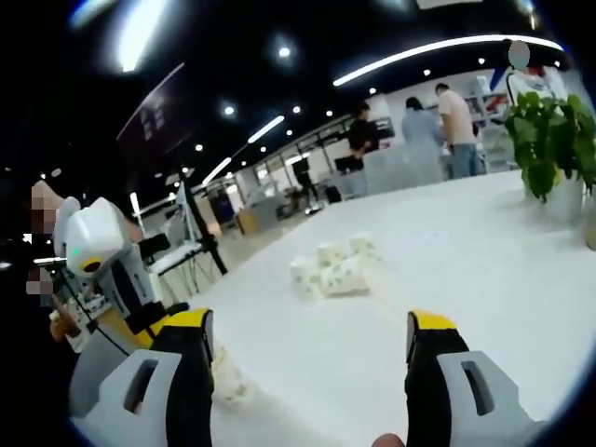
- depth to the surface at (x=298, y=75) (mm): 2984
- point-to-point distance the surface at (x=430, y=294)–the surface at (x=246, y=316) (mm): 377
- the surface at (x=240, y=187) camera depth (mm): 5557
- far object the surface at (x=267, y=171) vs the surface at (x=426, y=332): surface at (x=267, y=171)
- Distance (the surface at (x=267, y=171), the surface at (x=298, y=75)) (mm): 3151
